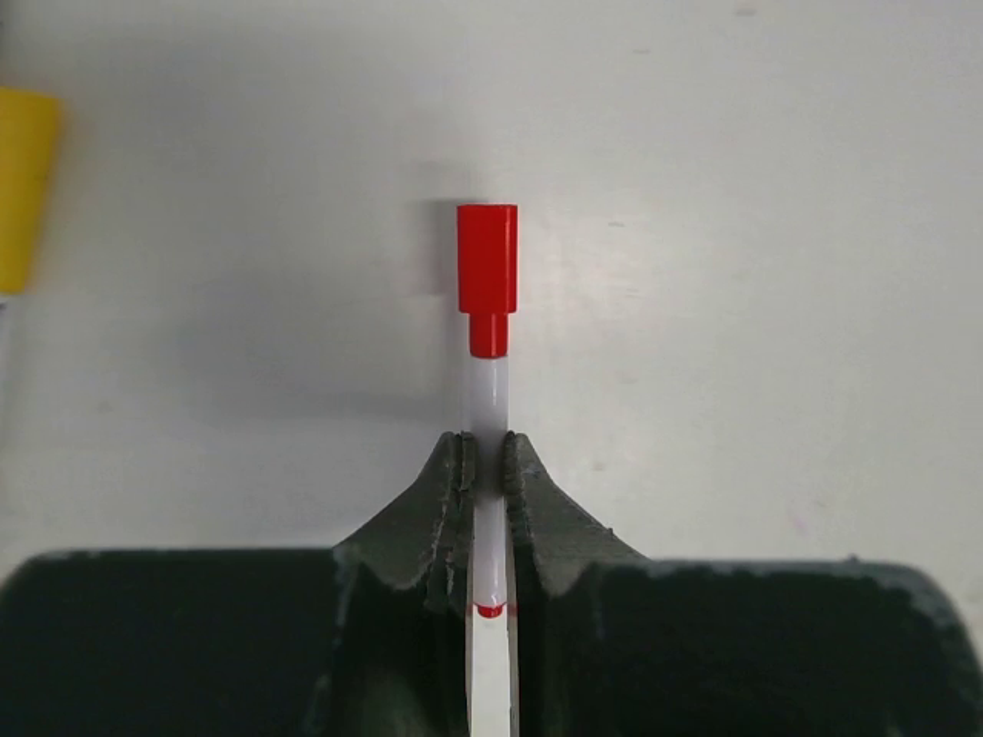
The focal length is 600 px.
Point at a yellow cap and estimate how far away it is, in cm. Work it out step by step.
Pixel: (28, 115)
Endpoints: (29, 92), (29, 272)
Size in the image = 272 - 92 = 180 px
Physical size ≈ 3.5 cm
Depth = focal length * physical size / size in the image = 600 * 3.5 / 180 = 11.7 cm
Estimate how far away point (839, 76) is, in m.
0.157
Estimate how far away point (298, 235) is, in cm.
14.1
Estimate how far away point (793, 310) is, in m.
0.171
